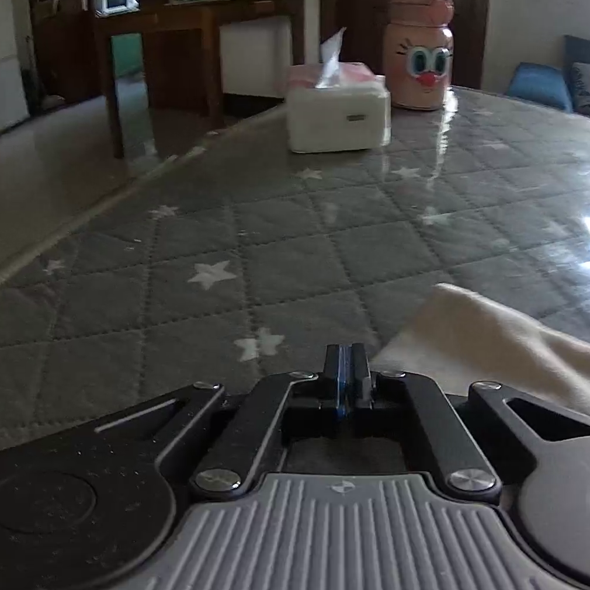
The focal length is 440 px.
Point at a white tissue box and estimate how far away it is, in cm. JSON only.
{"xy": [337, 114], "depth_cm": 34.9}
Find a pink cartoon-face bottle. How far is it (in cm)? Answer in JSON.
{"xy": [419, 56], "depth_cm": 44.6}
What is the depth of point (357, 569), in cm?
4.3
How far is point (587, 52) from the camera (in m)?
1.484
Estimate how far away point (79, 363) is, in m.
0.169
